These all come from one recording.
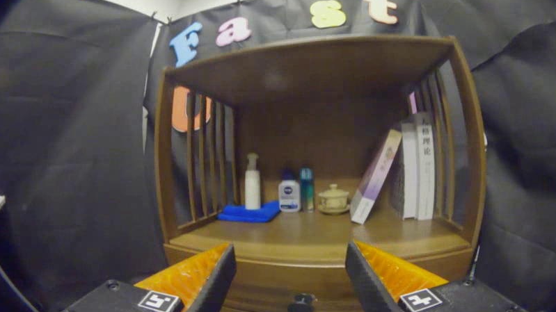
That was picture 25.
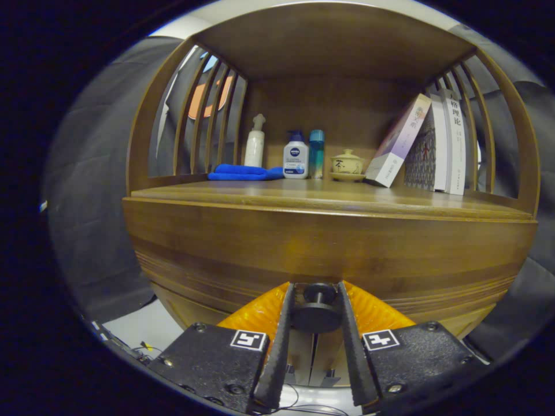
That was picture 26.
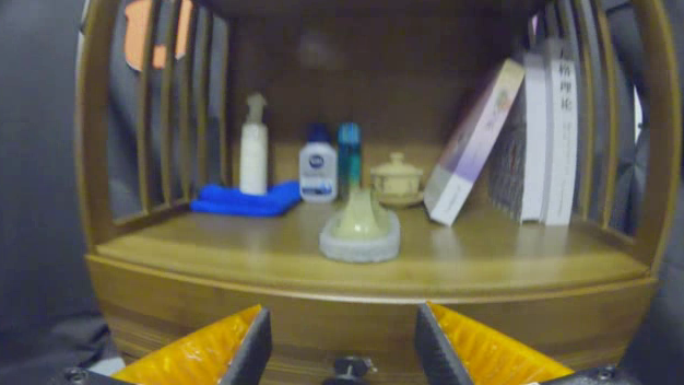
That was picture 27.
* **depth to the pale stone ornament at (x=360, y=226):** 30.4 centimeters.
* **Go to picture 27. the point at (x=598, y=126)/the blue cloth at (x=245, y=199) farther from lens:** The blue cloth at (x=245, y=199).
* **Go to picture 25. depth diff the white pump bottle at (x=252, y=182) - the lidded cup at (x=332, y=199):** 9.7 centimeters.
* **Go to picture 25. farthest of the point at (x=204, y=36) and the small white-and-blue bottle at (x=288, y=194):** The point at (x=204, y=36).
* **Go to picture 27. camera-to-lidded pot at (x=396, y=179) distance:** 49.7 centimeters.
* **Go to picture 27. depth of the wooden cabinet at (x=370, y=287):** 25.3 centimeters.
